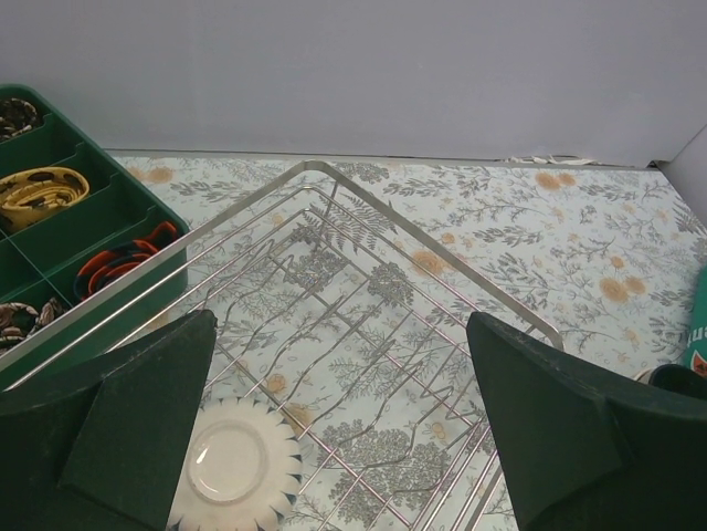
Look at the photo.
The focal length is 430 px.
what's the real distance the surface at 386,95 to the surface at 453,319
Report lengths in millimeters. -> 314
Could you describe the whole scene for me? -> A metal wire rack sits on a pale surface printed with grey leaves and orange-tan flowers, and a white dish with a scalloped, dark-marked edge lies at its lower left. A green divided organizer with colorful coiled items stands on the left, and part of a teal object and a dark round item show at the right edge. Two dark gripper fingers come in from the bottom corners, and a plain greyish wall is behind everything.
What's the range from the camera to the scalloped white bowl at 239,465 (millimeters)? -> 302
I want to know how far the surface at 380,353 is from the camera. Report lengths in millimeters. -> 461
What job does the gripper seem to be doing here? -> Probably handling dishes at a rack
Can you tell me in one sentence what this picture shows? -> A gripper's two dark fingers reach over a metal wire rack holding a white scalloped dish, on a surface with a floral pattern.
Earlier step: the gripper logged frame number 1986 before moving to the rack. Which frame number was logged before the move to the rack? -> Frame 1986
